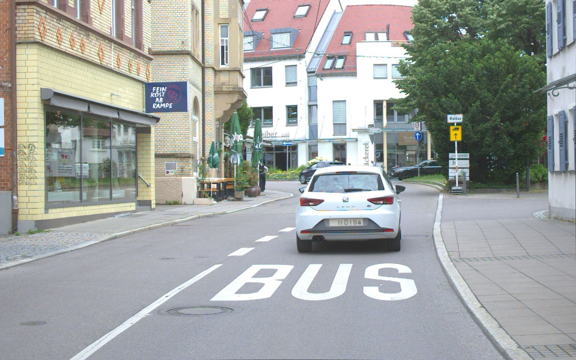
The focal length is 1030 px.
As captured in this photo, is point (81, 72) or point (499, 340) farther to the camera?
point (81, 72)

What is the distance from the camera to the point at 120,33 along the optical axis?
91.1 feet

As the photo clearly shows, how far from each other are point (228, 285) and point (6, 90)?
11.0 m

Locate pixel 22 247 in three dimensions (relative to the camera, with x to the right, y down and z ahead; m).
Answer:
(-4.93, 1.32, 19.18)

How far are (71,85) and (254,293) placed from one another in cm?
1276

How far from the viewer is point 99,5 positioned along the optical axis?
2600 centimetres

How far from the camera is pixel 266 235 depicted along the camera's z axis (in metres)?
21.6

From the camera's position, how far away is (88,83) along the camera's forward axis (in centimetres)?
2495

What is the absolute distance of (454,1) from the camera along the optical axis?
189 ft

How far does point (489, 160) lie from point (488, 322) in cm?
3473

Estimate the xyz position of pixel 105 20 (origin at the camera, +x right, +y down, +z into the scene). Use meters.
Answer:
(-4.66, -3.99, 26.48)

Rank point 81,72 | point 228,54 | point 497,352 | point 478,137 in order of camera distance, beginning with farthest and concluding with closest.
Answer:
1. point 228,54
2. point 478,137
3. point 81,72
4. point 497,352

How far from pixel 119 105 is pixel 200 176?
11.0 meters

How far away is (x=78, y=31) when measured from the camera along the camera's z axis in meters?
24.3

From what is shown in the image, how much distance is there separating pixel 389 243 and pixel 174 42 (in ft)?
75.9

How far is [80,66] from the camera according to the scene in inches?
958

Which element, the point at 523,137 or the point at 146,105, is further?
the point at 523,137

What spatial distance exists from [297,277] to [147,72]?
17823 millimetres

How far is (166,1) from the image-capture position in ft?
125

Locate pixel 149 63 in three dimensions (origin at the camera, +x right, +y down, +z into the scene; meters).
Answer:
(-4.11, -3.38, 30.89)

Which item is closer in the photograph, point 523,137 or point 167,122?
point 167,122

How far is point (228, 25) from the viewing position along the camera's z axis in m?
43.7

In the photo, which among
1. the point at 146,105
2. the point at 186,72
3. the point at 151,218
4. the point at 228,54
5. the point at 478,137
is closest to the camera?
the point at 151,218
